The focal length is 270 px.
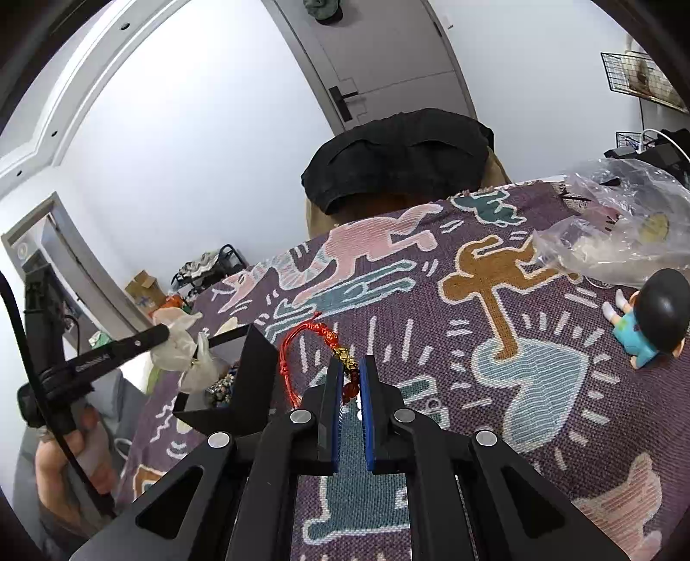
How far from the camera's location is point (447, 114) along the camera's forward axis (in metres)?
0.52

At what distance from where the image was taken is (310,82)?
3.797ft

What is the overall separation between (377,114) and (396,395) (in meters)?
1.65

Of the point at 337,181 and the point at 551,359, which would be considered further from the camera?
the point at 337,181

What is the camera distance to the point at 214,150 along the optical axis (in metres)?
1.41

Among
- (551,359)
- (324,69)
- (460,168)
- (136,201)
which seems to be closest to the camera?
(551,359)

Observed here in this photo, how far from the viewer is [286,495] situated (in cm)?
5.0

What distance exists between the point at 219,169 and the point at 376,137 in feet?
4.62

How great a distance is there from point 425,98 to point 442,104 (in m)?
0.11

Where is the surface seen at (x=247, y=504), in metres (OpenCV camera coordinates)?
(-0.023, 0.047, 0.044)

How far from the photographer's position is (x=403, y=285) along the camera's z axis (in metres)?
0.33

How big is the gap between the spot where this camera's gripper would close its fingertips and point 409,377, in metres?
0.13

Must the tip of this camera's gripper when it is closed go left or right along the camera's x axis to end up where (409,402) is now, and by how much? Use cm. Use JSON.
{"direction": "right", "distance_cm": 5.2}

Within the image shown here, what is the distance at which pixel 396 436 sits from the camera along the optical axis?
2.91 inches

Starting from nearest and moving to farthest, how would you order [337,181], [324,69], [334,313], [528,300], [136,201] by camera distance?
[528,300]
[334,313]
[337,181]
[324,69]
[136,201]

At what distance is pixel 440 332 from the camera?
26.0cm

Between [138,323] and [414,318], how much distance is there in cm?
298.3

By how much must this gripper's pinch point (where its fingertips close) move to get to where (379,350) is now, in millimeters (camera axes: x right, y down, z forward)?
(31, 19, 146)

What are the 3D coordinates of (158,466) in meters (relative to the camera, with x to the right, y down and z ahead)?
(-0.274, 0.243, 0.248)

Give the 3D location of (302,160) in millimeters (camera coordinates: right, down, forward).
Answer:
(-297, -857, 1499)

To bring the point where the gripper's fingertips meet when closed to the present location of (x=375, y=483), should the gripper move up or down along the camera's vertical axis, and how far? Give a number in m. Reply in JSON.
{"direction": "down", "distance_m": 0.111}

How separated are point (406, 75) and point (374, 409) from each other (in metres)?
1.72

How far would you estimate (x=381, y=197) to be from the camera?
0.62 meters

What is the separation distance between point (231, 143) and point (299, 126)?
18.12 inches

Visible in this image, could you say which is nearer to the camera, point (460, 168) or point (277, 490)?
point (277, 490)

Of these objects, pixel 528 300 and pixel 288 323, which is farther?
pixel 288 323

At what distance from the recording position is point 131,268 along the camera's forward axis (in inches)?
77.62
